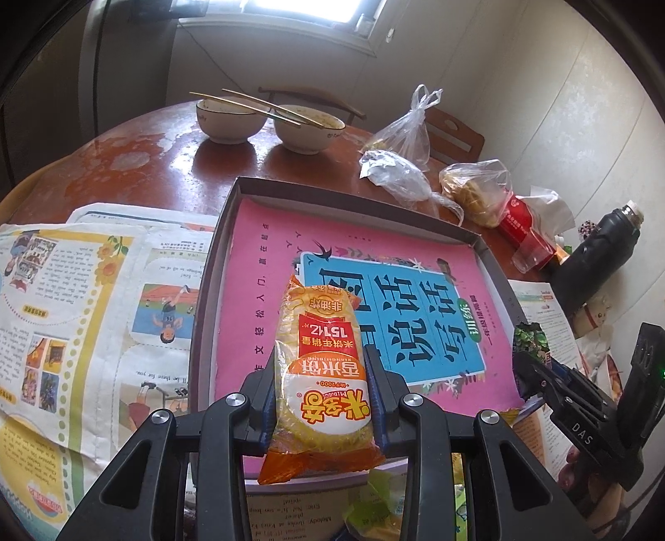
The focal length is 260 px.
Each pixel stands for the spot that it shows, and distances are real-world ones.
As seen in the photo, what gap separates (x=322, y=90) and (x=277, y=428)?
4.189 ft

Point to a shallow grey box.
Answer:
[345,191]

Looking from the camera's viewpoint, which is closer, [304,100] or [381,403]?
[381,403]

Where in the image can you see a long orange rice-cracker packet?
(319, 365)

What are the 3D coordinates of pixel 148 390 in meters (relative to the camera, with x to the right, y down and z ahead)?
(-0.107, 0.063, 0.117)

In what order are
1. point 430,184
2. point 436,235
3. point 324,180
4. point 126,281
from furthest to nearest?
point 430,184
point 324,180
point 436,235
point 126,281

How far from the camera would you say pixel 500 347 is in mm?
223

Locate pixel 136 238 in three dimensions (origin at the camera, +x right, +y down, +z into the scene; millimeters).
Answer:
(-167, -41, 176)

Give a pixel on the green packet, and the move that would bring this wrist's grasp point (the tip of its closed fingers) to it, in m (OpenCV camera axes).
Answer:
(533,338), offset (0.178, 0.011, 0.034)

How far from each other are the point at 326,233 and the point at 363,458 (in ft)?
0.634

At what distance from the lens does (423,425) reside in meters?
0.065

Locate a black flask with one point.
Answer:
(599,250)

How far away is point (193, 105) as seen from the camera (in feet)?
1.334

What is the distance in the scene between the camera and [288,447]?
7.2 centimetres

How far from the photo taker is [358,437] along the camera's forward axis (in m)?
0.075

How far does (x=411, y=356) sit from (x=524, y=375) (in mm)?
106

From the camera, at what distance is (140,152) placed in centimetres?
25.4

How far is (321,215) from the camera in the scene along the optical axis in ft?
0.799

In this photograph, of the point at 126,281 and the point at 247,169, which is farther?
the point at 247,169

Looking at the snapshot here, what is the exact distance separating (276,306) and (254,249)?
52 millimetres

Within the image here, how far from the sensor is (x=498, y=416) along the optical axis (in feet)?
0.206
